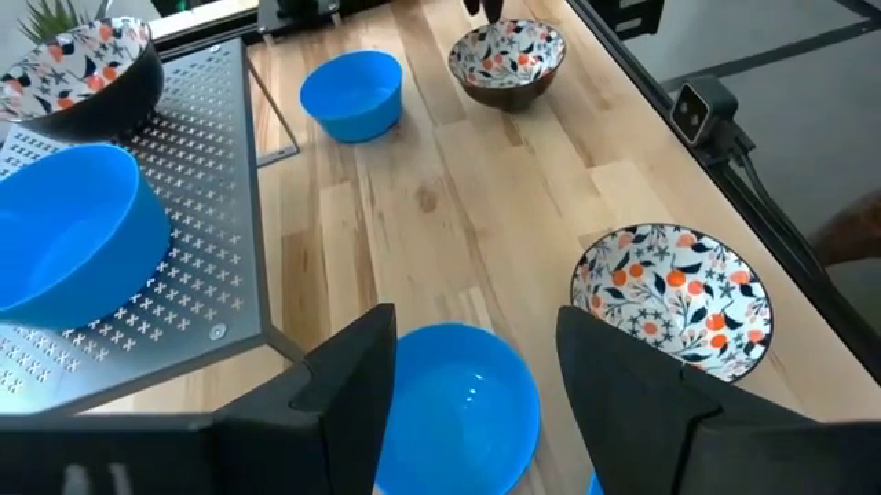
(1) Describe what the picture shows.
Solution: A wooden table holds plain blue dishes and patterned floral dishes, with more bowls on a grey metal rack at the left and black gripper fingers in the foreground.
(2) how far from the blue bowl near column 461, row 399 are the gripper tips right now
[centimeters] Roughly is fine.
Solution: ~24 centimeters
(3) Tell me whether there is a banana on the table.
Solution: No, there isn't.
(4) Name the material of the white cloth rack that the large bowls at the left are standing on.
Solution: The bowls at the left are on a grey perforated metal rack, not a white cloth one.
